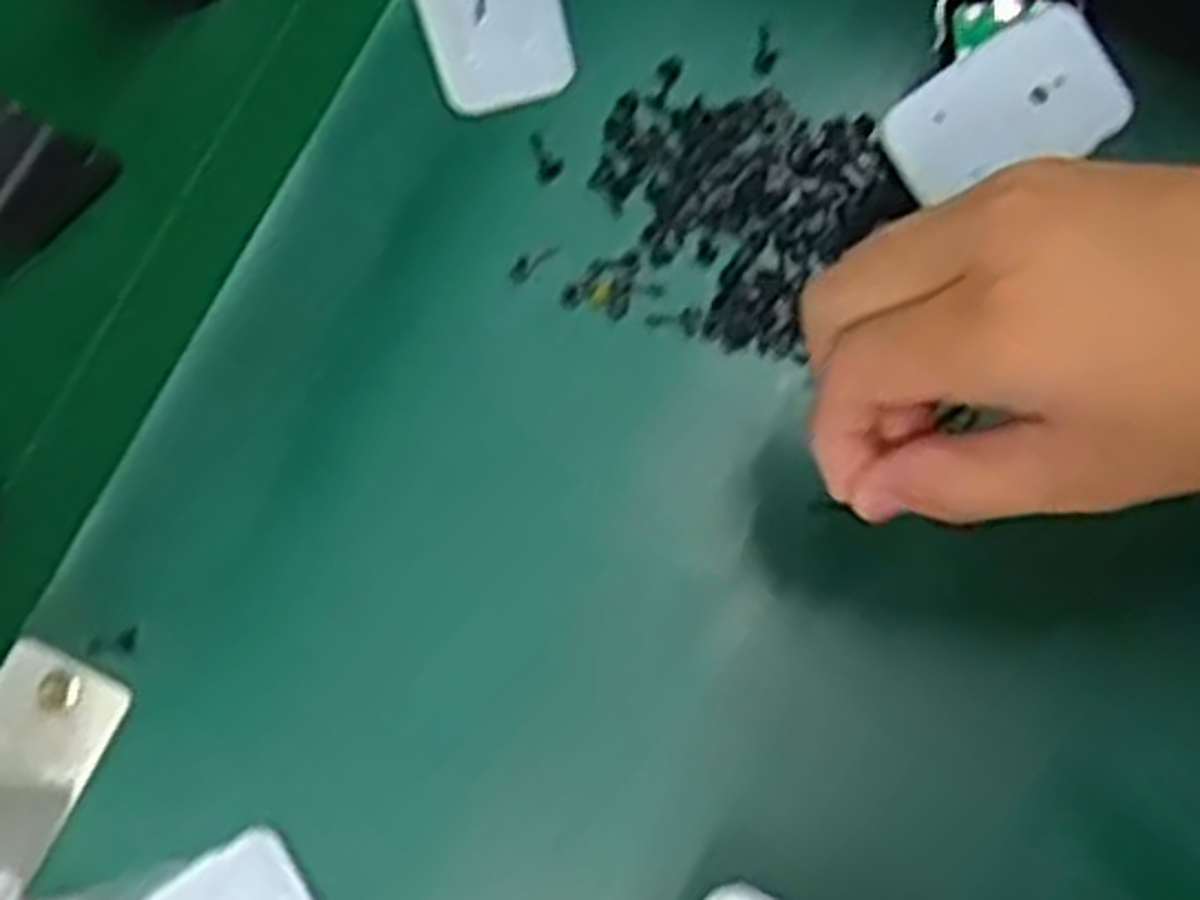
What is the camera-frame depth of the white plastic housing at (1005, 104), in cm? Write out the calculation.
Opposite edges: (904, 186), (1108, 53)
Real span across the view ≈ 7.4 cm
Span in pixels = sqrt((1108 - 904)^2 + (186 - 53)^2) = 244 px
Focal length ≈ 1440 px
Distance = focal length * real span / span in pixels = 1440 * 7.4 / 244 = 43.7 cm
